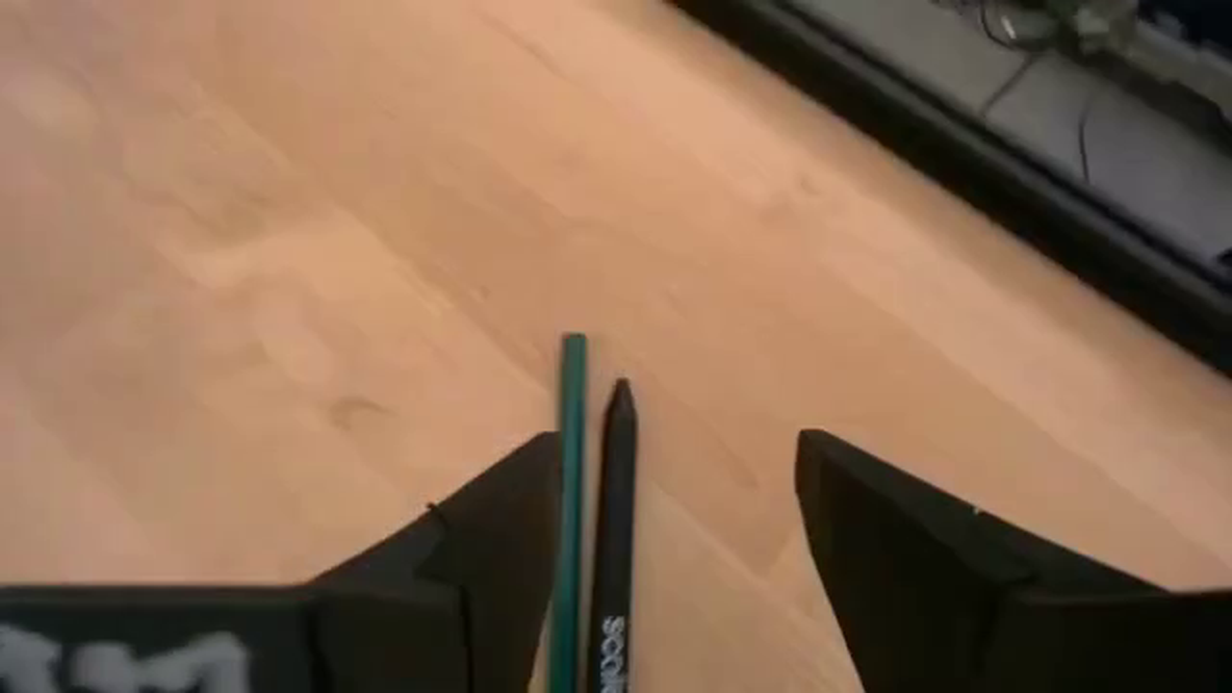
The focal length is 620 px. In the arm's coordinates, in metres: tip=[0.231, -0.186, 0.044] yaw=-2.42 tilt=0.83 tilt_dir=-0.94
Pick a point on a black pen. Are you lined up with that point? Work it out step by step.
Black pen: at (613, 539)
Where the gripper would land if it went straight down: (638, 521)
Gap right in the picture ≈ -0.006 m
Gap up in the picture ≈ -0.005 m
Picture right, in the arm's axes = (cos(yaw), sin(yaw)) = (cos(-2.42), sin(-2.42)) = (-0.751, -0.661)
Picture up, in the arm's axes = (-sin(yaw), cos(yaw)) = (0.661, -0.751)
Move = gap right · picture right + gap up · picture up = -0.006 · (-0.751, -0.661) + (-0.005) · (0.661, -0.751) = (0.001, 0.008) m
Goal = tip + move = (0.231, -0.186) + (0.001, 0.008) = (0.232, -0.178) m
Length of the move = √(0.001² + 0.008²) = 0.008 m
Lined up (within 0.02 m)? 0.008 < 0.02, so yes
